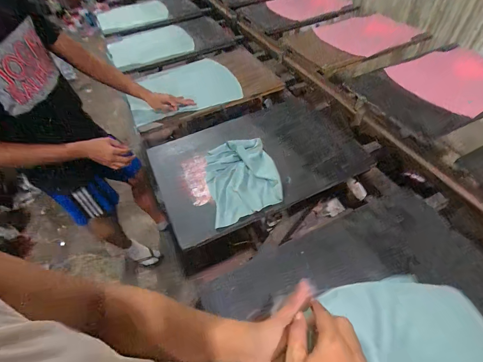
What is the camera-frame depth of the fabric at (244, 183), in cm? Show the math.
Opposite edges: (230, 140), (249, 215)
Actual size across the line of sight ~ 21.9 cm
Size in pixels = sqrt((249 - 230)**2 + (215 - 140)**2) = 77 px
Focal length ~ 270 px
Depth = focal length * actual size / size in pixels = 270 * 21.9 / 77 = 76.8 cm
